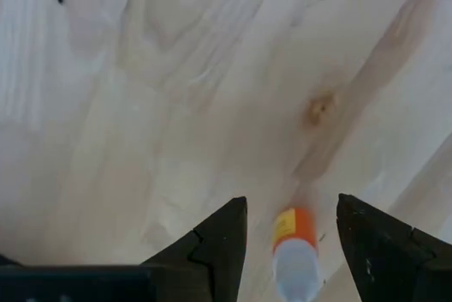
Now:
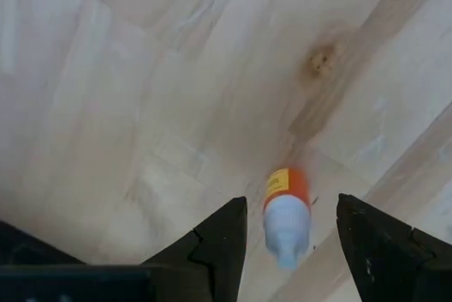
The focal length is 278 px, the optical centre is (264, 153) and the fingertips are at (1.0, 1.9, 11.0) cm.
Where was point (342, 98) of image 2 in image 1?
[343, 141]
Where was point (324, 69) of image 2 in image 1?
[324, 117]
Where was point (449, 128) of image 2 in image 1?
[447, 163]
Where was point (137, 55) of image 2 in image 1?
[150, 110]
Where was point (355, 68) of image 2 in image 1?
[354, 112]
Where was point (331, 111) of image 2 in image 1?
[333, 154]
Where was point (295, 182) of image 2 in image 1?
[301, 224]
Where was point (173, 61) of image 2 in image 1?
[183, 113]
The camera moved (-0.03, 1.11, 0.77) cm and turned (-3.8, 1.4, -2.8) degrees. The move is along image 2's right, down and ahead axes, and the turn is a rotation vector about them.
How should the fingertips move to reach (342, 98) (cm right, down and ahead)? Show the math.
Same point in image 1: (343, 141)
Lens distortion: small
Without the rotation = (343, 141) rotated by (3.8, -1.4, 2.8) degrees = (337, 126)
Parallax in y = 126 - 98 = 28 px
Pixels from centre = 126 - 153 = -27 px
Depth = (focal length × move down - pixels from centre × move ahead) / parallax = (278 × 1.11 - (-27) × 0.77) / 28 = (308.58 - (-20.79)) / 28 = 329.37 / 28 = 11.8 cm
Right of the camera = (x - centre x) × depth / focal length = (342 - 264) × 11.8 / 278 = 3.3 cm
Down from the camera = (y - centre y) × depth / focal length = (98 - 153) × 11.8 / 278 = -2.3 cm
From the fingertips = (right, down, depth) - fingertips = (3.3, -2.3, 11.8) - (1.0, 1.9, 11.0) = (2.3, -4.2, 0.8) cm
Between the fingers? no
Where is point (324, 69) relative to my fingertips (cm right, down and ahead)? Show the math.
Same point in image 1: (324, 117)
Lens distortion: small
Without the rotation = (324, 117) rotated by (3.8, -1.4, 2.8) degrees = (320, 101)
Parallax in y = 101 - 69 = 32 px
Pixels from centre = 101 - 153 = -52 px
Depth = (focal length × move down - pixels from centre × move ahead) / parallax = (278 × 1.11 - (-52) × 0.77) / 32 = (308.58 - (-40.04)) / 32 = 348.62 / 32 = 10.9 cm
Right of the camera = (x - centre x) × depth / focal length = (324 - 264) × 10.9 / 278 = 2.4 cm
Down from the camera = (y - centre y) × depth / focal length = (69 - 153) × 10.9 / 278 = -3.3 cm
From the fingertips = (right, down, depth) - fingertips = (2.4, -3.3, 10.9) - (1.0, 1.9, 11.0) = (1.4, -5.2, -0.1) cm
Between the fingers? no
